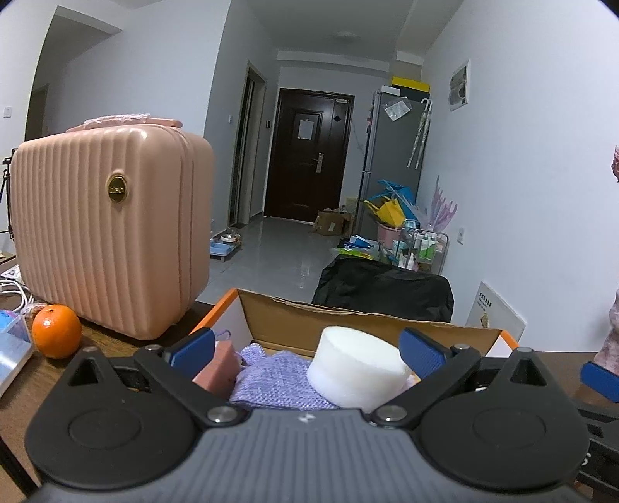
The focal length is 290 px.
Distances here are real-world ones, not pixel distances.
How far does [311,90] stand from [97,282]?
4565 mm

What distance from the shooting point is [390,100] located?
2398 millimetres

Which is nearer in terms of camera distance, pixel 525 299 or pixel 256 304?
pixel 256 304

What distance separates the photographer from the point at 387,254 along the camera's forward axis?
2347 millimetres

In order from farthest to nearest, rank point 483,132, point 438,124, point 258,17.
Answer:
point 258,17
point 438,124
point 483,132

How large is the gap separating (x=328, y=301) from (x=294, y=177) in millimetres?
3781

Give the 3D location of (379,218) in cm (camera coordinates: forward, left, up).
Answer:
(247.5, -62.8, 36.0)

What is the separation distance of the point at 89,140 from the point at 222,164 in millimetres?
2861

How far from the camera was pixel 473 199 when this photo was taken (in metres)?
1.411

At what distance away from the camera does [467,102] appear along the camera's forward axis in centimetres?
148.7

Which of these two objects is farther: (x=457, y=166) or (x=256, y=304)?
(x=457, y=166)

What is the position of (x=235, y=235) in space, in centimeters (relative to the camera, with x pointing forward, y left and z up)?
(301.4, 77.0, 25.1)

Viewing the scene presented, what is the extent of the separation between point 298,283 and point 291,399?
2.273 meters

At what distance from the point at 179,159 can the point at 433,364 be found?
0.266 metres

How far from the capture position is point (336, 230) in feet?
13.226

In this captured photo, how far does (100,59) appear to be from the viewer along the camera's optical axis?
203.0cm

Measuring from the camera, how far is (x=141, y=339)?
273 mm

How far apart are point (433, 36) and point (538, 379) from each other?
3306 mm

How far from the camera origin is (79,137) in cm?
20.7

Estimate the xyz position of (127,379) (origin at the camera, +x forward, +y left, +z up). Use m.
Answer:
(0.080, 0.063, -0.042)

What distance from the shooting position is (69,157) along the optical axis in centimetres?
21.2

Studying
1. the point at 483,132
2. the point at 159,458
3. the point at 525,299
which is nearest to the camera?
the point at 159,458

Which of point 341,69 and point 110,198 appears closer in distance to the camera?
point 110,198
